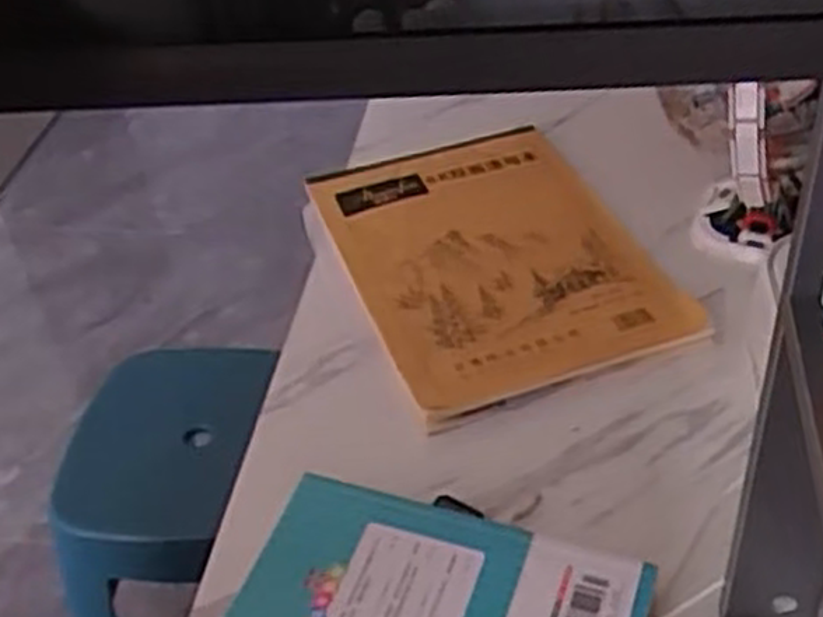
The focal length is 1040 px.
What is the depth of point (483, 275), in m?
0.97
